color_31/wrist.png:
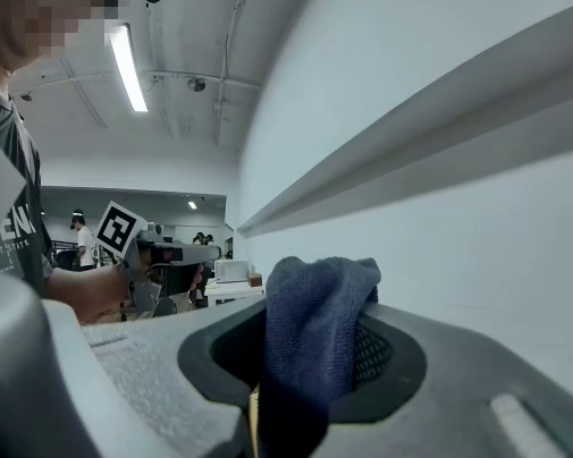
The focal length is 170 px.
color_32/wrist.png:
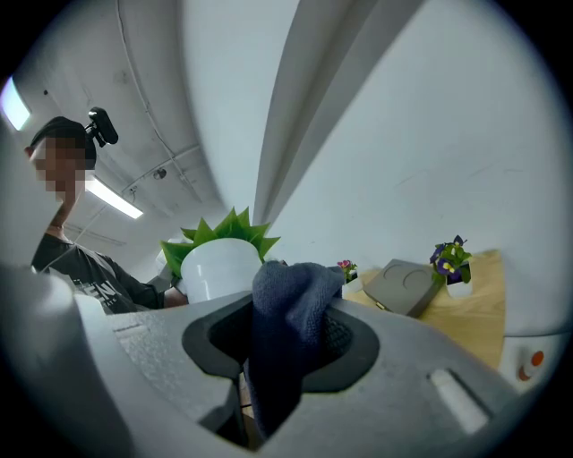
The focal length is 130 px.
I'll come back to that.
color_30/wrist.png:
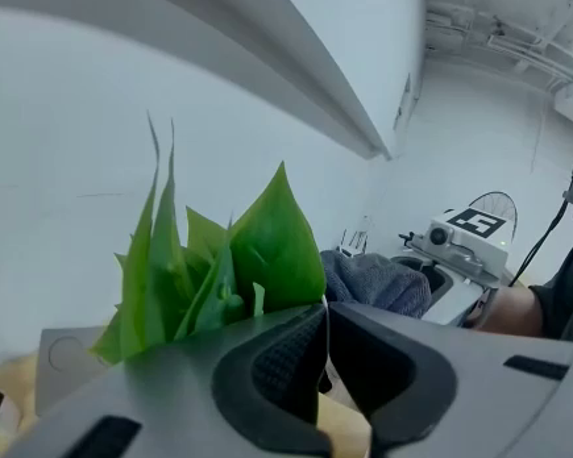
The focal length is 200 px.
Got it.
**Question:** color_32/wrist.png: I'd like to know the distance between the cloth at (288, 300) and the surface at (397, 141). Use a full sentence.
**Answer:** Taking depth into account, the cloth at (288, 300) and the surface at (397, 141) are 44.2 cm apart.

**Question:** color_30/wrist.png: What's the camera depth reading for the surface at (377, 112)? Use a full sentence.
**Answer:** Relative to the camera, the surface at (377, 112) sits at a depth of 89.8 cm.

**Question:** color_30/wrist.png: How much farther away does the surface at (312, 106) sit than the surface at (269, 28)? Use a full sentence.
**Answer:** The depth offset of the surface at (312, 106) relative to the surface at (269, 28) is 36.7 cm.

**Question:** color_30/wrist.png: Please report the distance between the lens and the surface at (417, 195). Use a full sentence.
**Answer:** From where the picture was taken, the surface at (417, 195) is about 207.7 cm away.

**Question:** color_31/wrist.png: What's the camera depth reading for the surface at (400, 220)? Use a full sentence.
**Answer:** Seen from the camera, the surface at (400, 220) lies at a depth of 40.9 cm.

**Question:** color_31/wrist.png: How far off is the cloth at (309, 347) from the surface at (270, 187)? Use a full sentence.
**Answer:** The actual distance between the surface at (270, 187) and the cloth at (309, 347) is close to 96.8 cm.

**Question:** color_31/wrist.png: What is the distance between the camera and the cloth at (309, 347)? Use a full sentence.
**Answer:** The distance between the lens and the cloth at (309, 347) is 8.5 cm.

